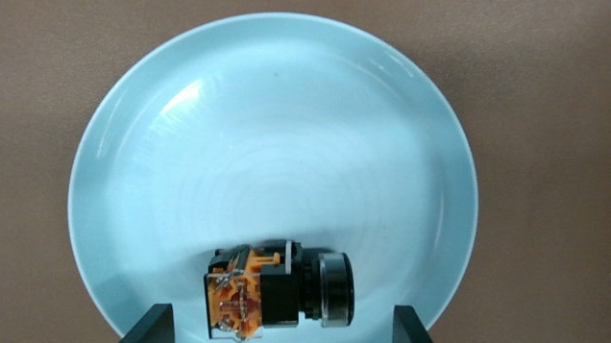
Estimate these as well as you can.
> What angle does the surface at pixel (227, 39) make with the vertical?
54 degrees
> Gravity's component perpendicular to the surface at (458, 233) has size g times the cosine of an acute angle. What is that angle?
32 degrees
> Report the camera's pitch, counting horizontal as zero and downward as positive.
76 degrees
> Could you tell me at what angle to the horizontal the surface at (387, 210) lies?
3 degrees
